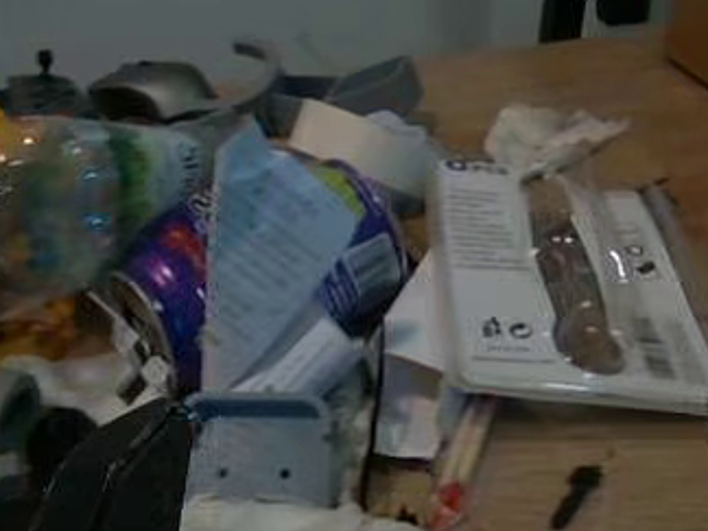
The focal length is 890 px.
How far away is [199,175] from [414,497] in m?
0.133

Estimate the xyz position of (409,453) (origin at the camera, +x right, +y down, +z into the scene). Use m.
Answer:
(0.018, 0.061, 0.289)

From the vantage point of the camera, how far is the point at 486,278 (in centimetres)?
33.2

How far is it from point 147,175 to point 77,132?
0.027m

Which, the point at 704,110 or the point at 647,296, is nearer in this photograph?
the point at 647,296

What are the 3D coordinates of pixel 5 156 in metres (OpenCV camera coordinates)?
(-0.113, -0.036, 0.291)

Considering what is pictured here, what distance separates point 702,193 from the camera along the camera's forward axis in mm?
449

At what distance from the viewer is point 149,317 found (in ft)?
0.958

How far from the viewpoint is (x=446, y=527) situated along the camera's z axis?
0.876ft

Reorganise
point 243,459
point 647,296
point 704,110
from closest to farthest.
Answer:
point 243,459 → point 647,296 → point 704,110

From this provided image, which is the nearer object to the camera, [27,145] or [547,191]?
[27,145]

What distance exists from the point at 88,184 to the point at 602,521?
0.197 m

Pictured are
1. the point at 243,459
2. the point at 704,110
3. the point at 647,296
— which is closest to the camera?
the point at 243,459

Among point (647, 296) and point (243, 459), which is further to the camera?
point (647, 296)

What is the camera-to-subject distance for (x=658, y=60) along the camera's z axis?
605 mm

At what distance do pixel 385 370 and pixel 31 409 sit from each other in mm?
117

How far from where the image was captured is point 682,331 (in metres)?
0.331

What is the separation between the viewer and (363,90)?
1.555 feet

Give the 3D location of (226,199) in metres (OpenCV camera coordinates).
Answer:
(-0.038, -0.019, 0.263)

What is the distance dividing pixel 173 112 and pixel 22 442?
0.243 metres

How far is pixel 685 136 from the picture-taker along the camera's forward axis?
1.660 ft

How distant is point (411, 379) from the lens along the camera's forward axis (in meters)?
0.306

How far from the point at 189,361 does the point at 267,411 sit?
3.5cm
